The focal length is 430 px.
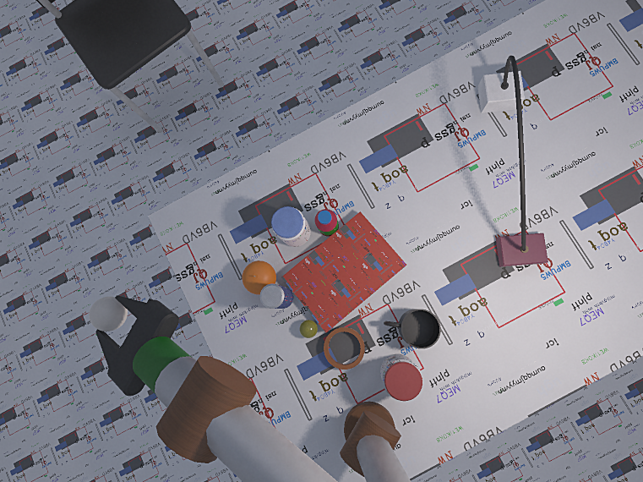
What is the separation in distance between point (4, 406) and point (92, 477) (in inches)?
21.30

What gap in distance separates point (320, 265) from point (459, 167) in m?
0.419

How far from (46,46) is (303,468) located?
2.635 meters

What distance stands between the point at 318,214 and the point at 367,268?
0.173 metres

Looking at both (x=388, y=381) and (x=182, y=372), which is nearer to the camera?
(x=182, y=372)

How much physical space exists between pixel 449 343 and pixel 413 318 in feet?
0.325

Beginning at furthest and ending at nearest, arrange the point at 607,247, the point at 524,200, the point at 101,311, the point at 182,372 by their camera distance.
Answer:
1. the point at 607,247
2. the point at 524,200
3. the point at 101,311
4. the point at 182,372

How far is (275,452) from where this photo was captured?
0.490m

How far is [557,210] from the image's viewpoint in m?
1.023

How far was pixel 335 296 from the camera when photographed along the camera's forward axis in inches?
39.90

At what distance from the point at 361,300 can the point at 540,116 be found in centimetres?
63.5

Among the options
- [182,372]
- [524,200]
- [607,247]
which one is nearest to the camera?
[182,372]

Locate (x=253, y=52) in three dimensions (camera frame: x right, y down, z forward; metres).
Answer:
(-0.343, -0.947, 2.169)

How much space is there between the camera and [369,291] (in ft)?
3.306

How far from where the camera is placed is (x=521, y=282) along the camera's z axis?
1.005m

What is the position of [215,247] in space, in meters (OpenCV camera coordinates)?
(-0.268, 0.016, 1.089)

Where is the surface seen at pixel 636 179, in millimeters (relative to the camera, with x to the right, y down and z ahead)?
(747, -145, 1017)

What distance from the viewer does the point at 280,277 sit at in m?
1.061

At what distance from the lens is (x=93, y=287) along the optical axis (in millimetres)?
2056

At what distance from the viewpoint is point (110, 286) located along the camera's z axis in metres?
2.050

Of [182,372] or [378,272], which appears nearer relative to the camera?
[182,372]

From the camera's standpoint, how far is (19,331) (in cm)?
205.8

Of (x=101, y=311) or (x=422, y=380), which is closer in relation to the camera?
(x=101, y=311)
